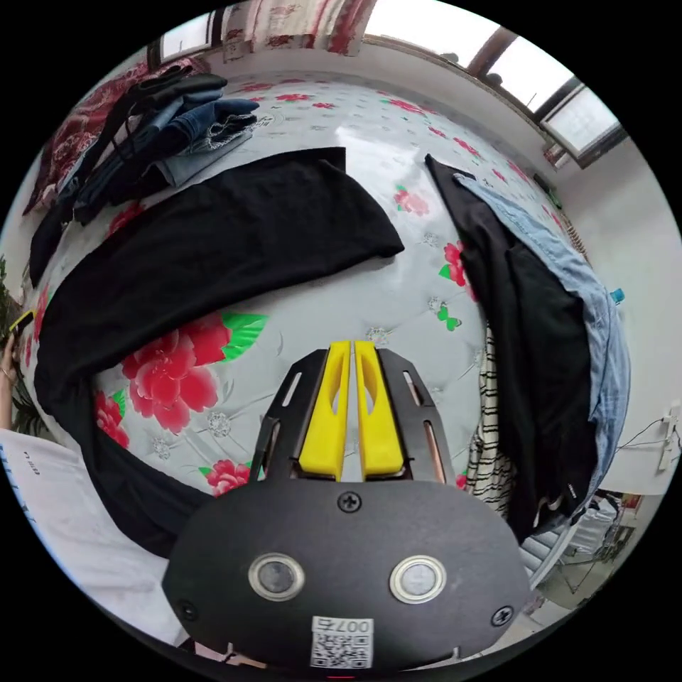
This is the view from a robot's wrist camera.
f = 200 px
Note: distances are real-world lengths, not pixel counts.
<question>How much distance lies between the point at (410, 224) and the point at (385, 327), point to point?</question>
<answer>21.3 centimetres</answer>
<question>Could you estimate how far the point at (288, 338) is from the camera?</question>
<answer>24.9 centimetres</answer>
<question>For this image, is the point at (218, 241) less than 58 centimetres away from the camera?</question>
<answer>yes</answer>
